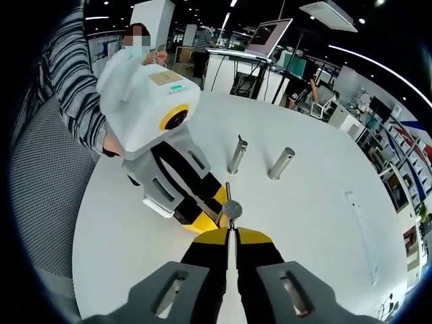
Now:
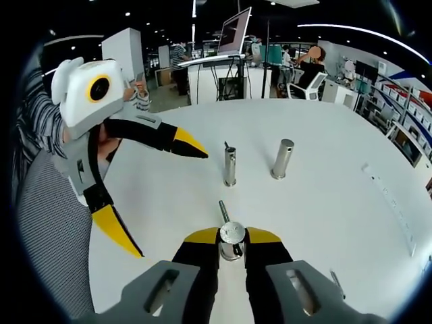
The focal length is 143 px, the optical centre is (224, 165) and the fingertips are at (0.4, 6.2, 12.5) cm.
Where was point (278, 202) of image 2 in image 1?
[269, 198]
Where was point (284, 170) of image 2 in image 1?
[279, 173]
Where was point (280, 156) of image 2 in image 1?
[280, 161]
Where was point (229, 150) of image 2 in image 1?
[242, 143]
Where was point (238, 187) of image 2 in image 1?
[238, 176]
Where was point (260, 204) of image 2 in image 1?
[254, 196]
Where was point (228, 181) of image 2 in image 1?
[231, 168]
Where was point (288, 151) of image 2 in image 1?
[288, 158]
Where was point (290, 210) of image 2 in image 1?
[277, 208]
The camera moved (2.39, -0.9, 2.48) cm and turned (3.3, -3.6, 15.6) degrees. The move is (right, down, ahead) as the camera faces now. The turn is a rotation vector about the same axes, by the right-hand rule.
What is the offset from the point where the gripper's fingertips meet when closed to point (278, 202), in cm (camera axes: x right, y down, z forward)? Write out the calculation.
Same point in image 1: (269, 198)
Lens distortion: small
With the camera's turn undone = (269, 198) rotated by (-3.3, 3.6, -15.6) degrees = (288, 192)
Parallax in x = 288 − 278 = 10 px
Pixels from centre = 288 − 224 = 64 px
Depth = (focal length × move right − pixels from centre × move ahead) / parallax = (143 × 2.39 − 64 × 2.48) / 10 = (341.77 − 158.72) / 10 = 183.05 / 10 = 18.3 cm
Right of the camera ≈ 7.4 cm
Down from the camera ≈ 5.1 cm
Offset = (right, down, depth) − fingertips = (7.4, 5.1, 18.3) − (0.4, 6.2, 12.5) = (7.0, -1.1, 5.8) cm
Between the fingers? no
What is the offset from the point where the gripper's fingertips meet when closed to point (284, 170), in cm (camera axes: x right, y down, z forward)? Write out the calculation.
Same point in image 1: (279, 173)
Lens distortion: small
With the camera's turn undone = (279, 173) rotated by (-3.3, 3.6, -15.6) degrees = (291, 165)
Parallax in x = 291 − 284 = 7 px, too small to triangulate
Depth ≈ 20.7 cm
Right of the camera ≈ 9.2 cm
Down from the camera ≈ 0.8 cm
Offset = (right, down, depth) − fingertips = (9.2, 0.8, 20.7) − (0.4, 6.2, 12.5) = (8.8, -5.4, 8.2) cm
Between the fingers? no
